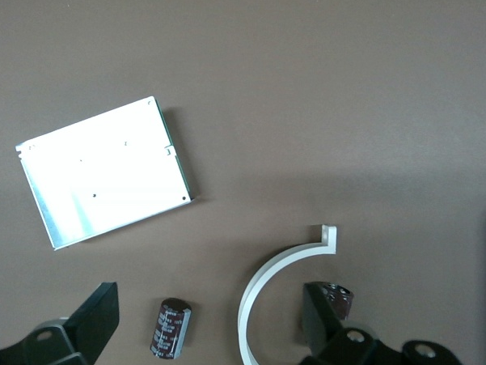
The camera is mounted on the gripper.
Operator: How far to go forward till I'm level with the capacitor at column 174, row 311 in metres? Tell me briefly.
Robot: Around 0.120 metres forward.
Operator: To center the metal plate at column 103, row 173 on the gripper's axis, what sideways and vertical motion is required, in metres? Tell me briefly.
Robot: Go 0.100 metres to the left and 0.059 metres up.
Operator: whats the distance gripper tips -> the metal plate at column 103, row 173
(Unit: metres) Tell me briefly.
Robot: About 0.163 metres from the metal plate at column 103, row 173.
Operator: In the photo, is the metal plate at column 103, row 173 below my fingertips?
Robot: No.
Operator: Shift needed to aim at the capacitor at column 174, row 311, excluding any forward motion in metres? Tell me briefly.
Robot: Slide 0.041 metres to the left and 0.069 metres down.
